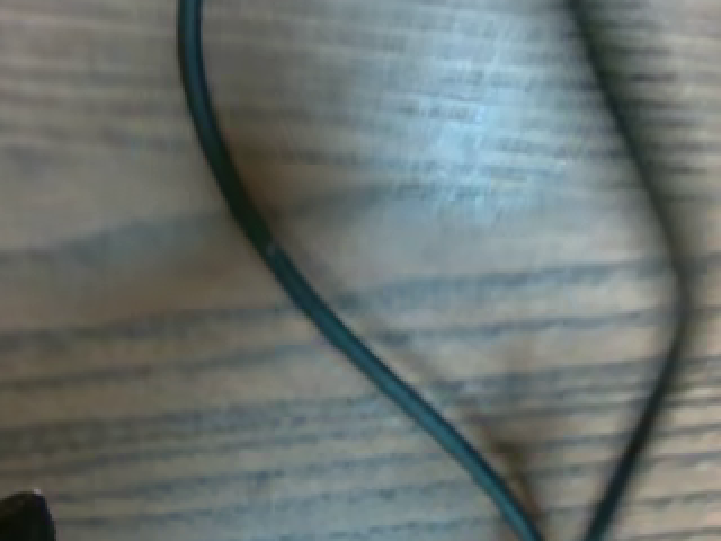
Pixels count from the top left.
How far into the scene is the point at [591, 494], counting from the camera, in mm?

About 150 mm from the camera.

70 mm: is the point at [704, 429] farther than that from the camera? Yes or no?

Yes

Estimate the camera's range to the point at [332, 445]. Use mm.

It's 145 mm away.

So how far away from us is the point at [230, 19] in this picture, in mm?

It's about 136 mm away.

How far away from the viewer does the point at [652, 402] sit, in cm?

Its depth is about 14.8 cm.

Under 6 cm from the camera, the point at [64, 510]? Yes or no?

No

